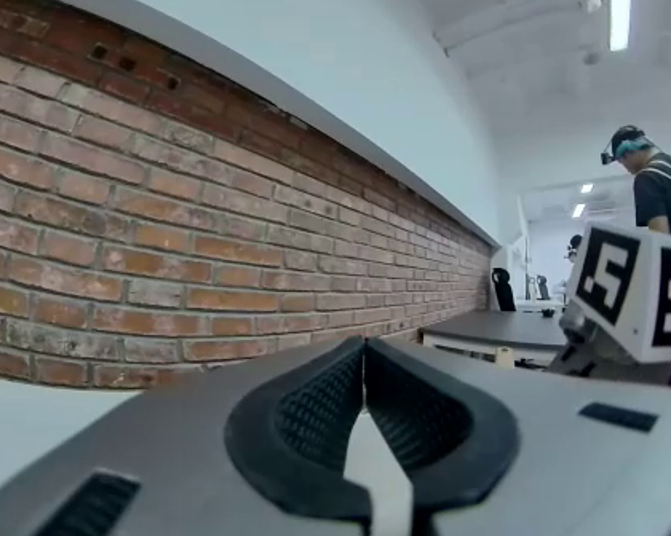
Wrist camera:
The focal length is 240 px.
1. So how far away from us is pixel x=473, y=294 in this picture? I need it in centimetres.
Roughly 201.6 cm.
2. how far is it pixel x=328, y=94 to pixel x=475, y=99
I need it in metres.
Close to 2.413 m.
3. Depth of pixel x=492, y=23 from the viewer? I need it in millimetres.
I'd estimate 962 mm.
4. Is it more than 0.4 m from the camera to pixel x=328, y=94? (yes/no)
Yes
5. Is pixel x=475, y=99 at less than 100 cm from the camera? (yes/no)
No
